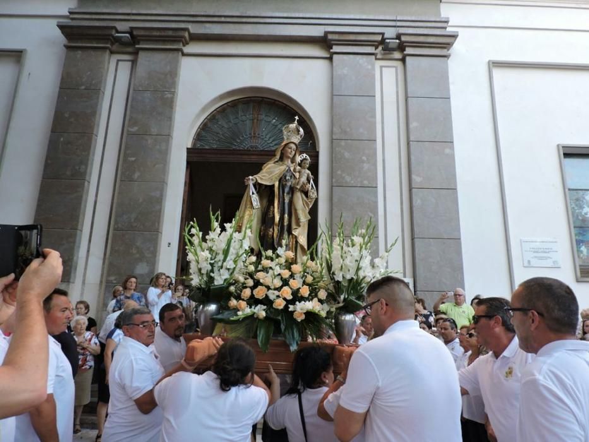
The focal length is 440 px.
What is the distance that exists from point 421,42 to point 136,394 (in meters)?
8.14

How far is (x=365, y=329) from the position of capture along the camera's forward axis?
4.03m

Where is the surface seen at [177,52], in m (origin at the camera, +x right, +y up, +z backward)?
(-2.25, 3.25, -8.48)

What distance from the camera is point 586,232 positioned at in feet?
25.9

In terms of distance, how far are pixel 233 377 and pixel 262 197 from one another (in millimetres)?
3130

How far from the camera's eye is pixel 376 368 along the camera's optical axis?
1.73m

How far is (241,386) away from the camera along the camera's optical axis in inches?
81.6

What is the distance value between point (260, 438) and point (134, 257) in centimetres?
397

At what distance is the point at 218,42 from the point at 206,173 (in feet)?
13.1

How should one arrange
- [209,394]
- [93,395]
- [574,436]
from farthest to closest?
[93,395] → [209,394] → [574,436]

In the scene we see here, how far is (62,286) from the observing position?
7.16m

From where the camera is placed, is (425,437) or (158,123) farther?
(158,123)

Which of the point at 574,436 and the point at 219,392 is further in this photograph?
the point at 219,392

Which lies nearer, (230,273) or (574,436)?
(574,436)

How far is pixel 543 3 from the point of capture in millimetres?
8820

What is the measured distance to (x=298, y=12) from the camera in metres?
8.70

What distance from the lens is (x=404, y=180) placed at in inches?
312

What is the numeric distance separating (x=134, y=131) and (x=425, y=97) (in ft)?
17.7

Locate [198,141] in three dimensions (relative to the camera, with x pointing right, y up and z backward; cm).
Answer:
(-185, 154, -847)

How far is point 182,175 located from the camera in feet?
26.3

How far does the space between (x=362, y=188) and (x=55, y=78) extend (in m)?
6.22

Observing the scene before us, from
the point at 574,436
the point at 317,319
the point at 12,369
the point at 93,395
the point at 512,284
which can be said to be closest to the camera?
the point at 12,369

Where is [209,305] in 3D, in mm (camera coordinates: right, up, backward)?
(-562, -560, -2902)
